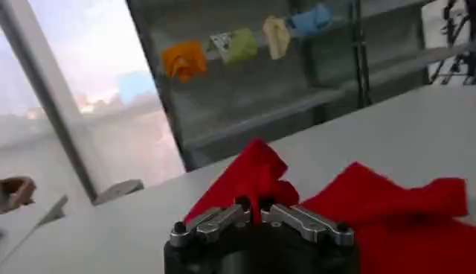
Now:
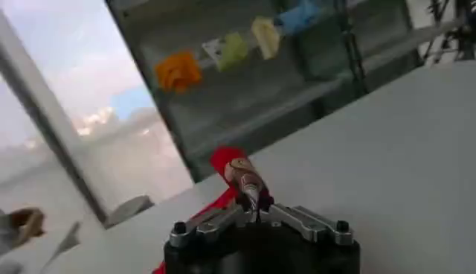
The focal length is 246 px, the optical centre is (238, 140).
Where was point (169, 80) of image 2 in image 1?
[173, 68]
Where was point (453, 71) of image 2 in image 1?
[454, 93]
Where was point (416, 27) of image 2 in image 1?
[428, 46]
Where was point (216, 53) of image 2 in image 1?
[224, 46]
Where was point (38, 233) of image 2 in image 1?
[26, 202]
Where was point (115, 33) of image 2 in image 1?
[128, 14]
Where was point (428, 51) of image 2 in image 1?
[437, 72]
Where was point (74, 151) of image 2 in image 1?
[72, 127]
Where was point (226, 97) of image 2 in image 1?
[230, 93]
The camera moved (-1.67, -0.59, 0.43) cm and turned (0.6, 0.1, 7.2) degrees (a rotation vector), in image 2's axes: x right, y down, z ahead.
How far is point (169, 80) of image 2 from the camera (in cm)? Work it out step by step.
Same point in image 1: (173, 68)
Lens distortion: small
With the camera's turn undone = (173, 68) rotated by (-0.6, -0.1, -7.2) degrees = (164, 79)
Parallax in x = 164 − 169 = -5 px, too small to triangulate
Estimated depth ≈ 106.8 cm
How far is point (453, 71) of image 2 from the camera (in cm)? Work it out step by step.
Same point in image 1: (454, 93)
Lens distortion: small
With the camera's turn undone = (454, 93) rotated by (-0.6, -0.1, -7.2) degrees = (445, 69)
Parallax in x = 445 − 453 = -8 px, too small to triangulate
Estimated depth ≈ 66.2 cm
